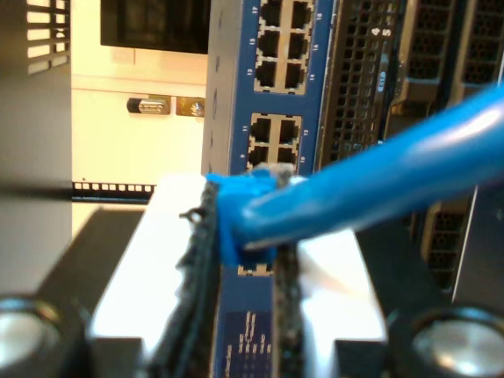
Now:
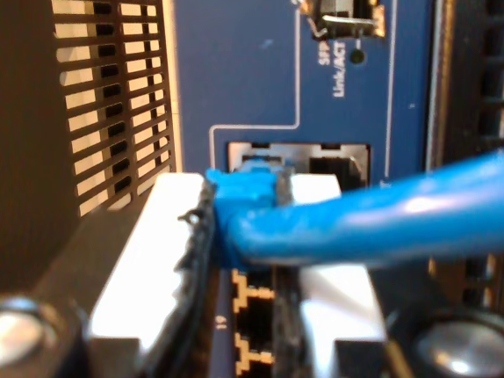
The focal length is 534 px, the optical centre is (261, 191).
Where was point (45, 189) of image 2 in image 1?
[17, 27]
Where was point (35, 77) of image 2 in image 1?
out of view
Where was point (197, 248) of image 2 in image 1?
on the gripper
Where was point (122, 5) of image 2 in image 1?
out of view
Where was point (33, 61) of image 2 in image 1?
out of view
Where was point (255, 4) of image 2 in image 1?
out of view
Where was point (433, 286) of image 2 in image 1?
on the gripper
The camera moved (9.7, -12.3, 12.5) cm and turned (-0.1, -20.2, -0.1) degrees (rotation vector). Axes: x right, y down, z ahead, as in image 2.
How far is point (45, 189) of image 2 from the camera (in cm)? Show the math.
In image 1: (17, 27)
Lens distortion: small
Without the rotation = (17, 27) rotated by (0.1, 20.2, 0.1) degrees = (221, 40)
Disparity in x = 221 - 45 = 176 px
Pixels from centre = 221 - 261 = -40 px
Depth = (focal length · move right - pixels from centre · move ahead) / disparity = (534 · 9.7 - (-40) · 12.5) / 176 = (5179.8 - (-500)) / 176 = 5679.8 / 176 = 32.3 cm
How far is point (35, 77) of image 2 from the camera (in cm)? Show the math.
In image 1: out of view, so can't triangulate
Depth by eye ≈ 30.7 cm
